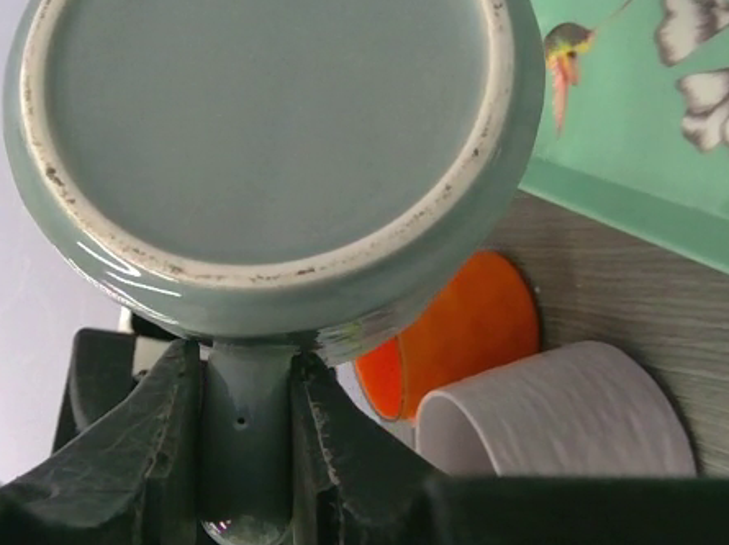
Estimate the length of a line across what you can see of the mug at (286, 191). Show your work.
Physical size: about 9.2 cm
Opposite edges: (25, 13), (434, 291)
Size in pixels = sqrt((434 - 25)^2 + (291 - 13)^2) = 495 px
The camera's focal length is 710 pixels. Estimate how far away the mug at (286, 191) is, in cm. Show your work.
Distance = focal length * physical size / size in pixels = 710 * 9.2 / 495 = 13.2 cm
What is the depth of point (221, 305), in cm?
11.7
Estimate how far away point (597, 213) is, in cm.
30.1
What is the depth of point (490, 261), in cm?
39.8
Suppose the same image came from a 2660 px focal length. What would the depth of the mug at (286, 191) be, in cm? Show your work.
Distance = focal length * physical size / size in pixels = 2660 * 9.2 / 495 = 49.4 cm
